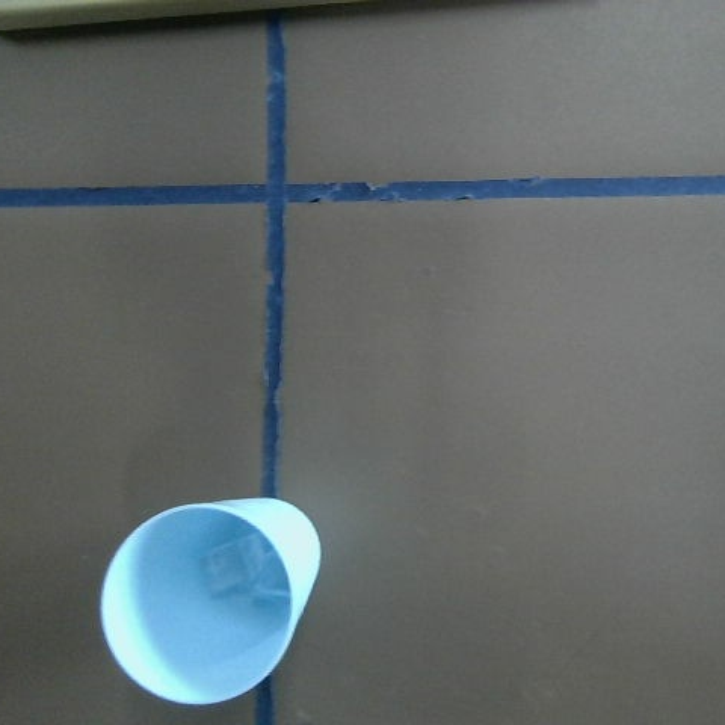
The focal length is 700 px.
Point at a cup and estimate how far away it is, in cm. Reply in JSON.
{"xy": [209, 585], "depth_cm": 34.3}
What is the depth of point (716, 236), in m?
0.35
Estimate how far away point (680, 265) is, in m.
0.35
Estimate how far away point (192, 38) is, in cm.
36.6
